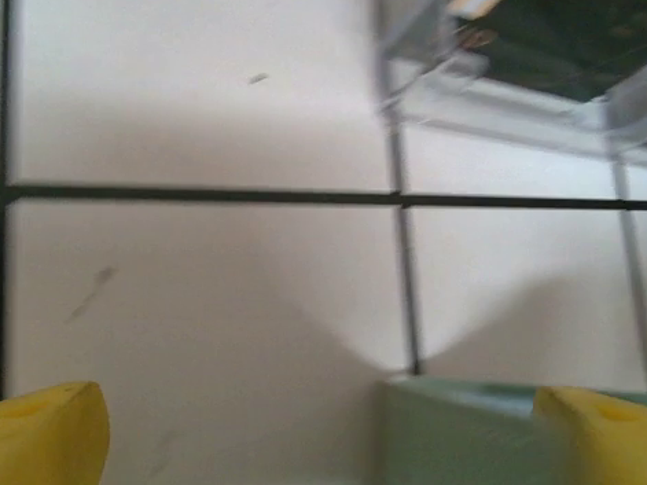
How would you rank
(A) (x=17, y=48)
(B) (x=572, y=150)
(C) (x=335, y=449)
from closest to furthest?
(A) (x=17, y=48), (C) (x=335, y=449), (B) (x=572, y=150)

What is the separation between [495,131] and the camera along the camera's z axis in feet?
0.575

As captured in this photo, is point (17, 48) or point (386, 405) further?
point (386, 405)

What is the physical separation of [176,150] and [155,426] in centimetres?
6.2

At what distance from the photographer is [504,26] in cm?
14.9

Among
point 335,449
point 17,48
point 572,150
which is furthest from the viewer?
point 572,150

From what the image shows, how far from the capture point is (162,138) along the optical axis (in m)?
0.126

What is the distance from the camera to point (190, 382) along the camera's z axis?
0.123 meters

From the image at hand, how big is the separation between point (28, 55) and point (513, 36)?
0.414 ft

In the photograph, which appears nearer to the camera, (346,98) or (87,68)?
(87,68)

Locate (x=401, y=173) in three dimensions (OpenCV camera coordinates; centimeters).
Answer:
(2.3, -2.0, 15.7)

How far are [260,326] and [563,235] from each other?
11.2 cm

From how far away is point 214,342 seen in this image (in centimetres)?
12.6

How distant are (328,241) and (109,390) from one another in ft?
0.207

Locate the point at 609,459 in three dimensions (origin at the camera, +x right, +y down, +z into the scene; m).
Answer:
(0.037, 0.028, 0.073)

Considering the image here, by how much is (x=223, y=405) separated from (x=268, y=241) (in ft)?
0.131

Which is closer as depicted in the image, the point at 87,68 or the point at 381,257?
the point at 87,68

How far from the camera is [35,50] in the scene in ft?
0.379

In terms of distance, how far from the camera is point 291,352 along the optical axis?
0.442 ft

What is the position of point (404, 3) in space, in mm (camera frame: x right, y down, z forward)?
(25, -74, 166)

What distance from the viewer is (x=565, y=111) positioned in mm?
189

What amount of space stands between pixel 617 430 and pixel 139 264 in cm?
9.5

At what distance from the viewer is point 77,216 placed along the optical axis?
116 mm
